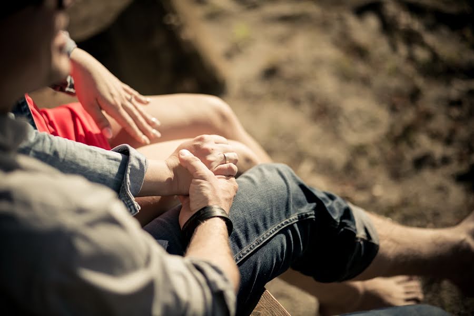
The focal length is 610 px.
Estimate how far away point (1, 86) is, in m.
0.71
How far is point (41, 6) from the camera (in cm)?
70.3
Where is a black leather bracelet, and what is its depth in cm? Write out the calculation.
Pixel: (205, 217)
Endpoints: (181, 229), (227, 214)
Size in pixels = sqrt((227 - 181)**2 + (229 - 214)**2) = 48 px
True size ~ 7.2 cm
Depth = focal length * true size / size in pixels = 610 * 7.2 / 48 = 91.5 cm
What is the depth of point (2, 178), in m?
0.68
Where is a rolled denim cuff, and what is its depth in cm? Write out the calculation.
Pixel: (131, 177)
Endpoints: (131, 147), (132, 215)
Size in pixels = sqrt((132 - 131)**2 + (215 - 147)**2) = 68 px
True size ~ 10.3 cm
Depth = focal length * true size / size in pixels = 610 * 10.3 / 68 = 92.4 cm
